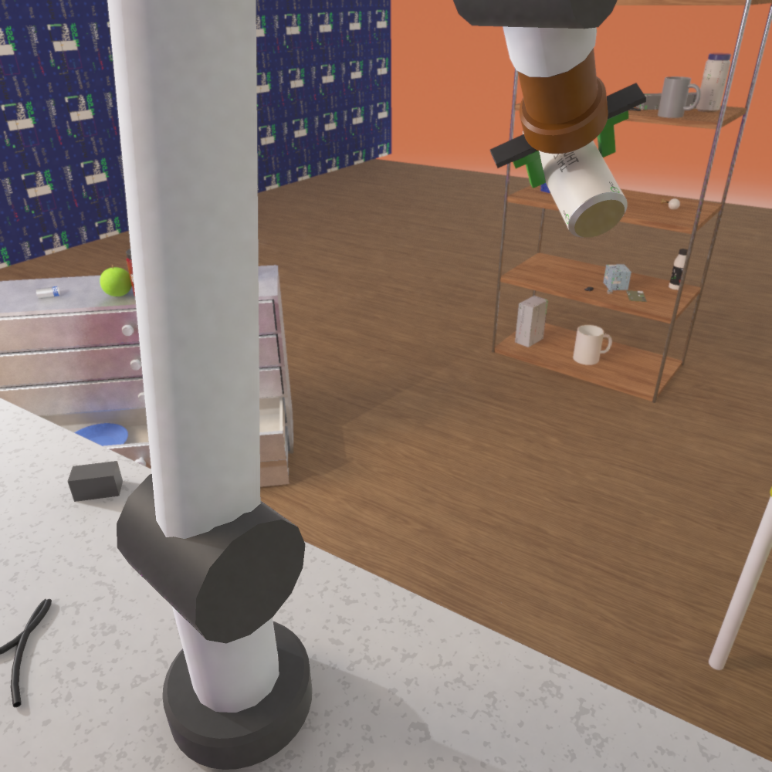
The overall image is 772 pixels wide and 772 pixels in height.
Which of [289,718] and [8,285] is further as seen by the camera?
[8,285]

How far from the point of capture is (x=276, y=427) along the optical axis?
185.4 centimetres

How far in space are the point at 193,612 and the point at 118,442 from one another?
153.8cm

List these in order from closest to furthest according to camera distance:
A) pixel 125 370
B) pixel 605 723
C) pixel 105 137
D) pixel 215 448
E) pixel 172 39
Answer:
1. pixel 172 39
2. pixel 215 448
3. pixel 605 723
4. pixel 125 370
5. pixel 105 137

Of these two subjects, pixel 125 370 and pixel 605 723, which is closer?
pixel 605 723

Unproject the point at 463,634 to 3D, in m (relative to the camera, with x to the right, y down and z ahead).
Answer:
(0.067, 0.213, 0.564)

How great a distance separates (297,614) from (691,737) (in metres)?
0.325

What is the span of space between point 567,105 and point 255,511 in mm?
385

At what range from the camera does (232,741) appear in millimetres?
451

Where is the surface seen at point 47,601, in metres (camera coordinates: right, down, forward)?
(-0.306, 0.194, 0.593)

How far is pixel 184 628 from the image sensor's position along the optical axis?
1.415 ft

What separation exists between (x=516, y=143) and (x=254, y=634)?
0.449 m

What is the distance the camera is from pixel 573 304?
111.22 inches

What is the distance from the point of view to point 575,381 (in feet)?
7.442

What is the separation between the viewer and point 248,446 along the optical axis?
37.8 cm

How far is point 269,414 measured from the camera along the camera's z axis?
75.14 inches

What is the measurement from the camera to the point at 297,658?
0.505 metres
